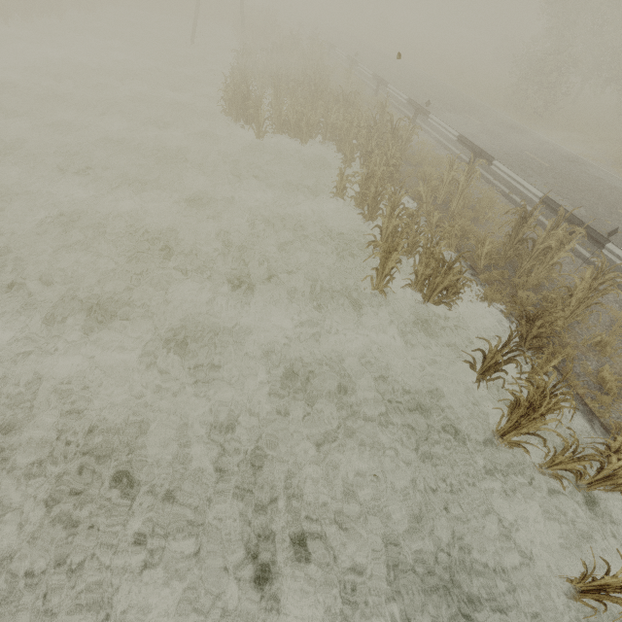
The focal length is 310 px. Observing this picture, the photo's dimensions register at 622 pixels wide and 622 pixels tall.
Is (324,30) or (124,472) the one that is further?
(324,30)

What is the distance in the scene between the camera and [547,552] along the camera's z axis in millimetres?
4527

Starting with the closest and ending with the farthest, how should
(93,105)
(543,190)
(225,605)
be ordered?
(225,605) < (543,190) < (93,105)

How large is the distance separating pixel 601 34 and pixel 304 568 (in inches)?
1214

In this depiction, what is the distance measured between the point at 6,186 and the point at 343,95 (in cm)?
1229

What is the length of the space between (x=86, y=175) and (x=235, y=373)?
8.75 meters

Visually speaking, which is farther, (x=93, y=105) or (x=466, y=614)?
(x=93, y=105)

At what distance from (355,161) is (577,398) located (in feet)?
33.6

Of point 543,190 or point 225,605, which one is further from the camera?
point 543,190

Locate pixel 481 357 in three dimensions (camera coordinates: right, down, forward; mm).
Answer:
(3781, 1023, 6895)

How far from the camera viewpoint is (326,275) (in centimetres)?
812

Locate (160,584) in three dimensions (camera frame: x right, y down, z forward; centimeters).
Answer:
(-182, 332, 378)

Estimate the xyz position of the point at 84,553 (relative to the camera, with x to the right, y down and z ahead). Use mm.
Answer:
(-2828, 3021, 3875)

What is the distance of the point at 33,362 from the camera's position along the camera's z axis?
548cm

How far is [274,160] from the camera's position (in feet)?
40.2

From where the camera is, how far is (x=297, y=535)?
14.1 feet

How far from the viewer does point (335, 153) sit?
44.2 feet

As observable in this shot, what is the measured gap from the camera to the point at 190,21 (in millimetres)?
29938

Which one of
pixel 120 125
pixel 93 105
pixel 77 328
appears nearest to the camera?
pixel 77 328

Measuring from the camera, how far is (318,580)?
399cm

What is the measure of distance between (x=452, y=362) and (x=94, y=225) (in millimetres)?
9512

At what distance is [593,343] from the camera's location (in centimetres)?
673
